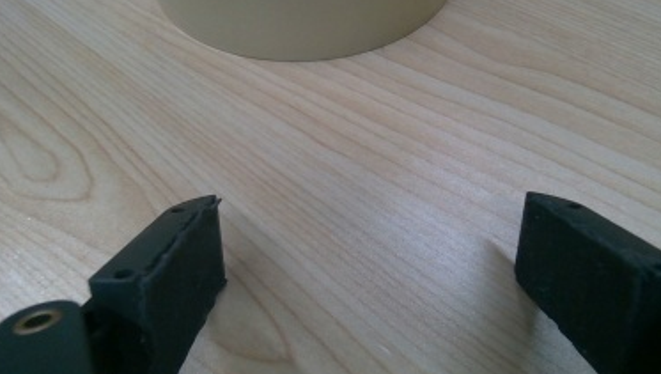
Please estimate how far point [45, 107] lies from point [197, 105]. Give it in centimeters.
Around 5.2 centimeters

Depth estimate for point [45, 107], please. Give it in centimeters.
Around 13.2 centimeters

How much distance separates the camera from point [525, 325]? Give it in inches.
Around 3.7 inches

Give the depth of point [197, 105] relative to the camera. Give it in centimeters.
Around 13.1 centimeters

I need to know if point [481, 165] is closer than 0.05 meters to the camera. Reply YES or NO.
NO

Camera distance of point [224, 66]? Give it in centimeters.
Around 14.0 centimeters

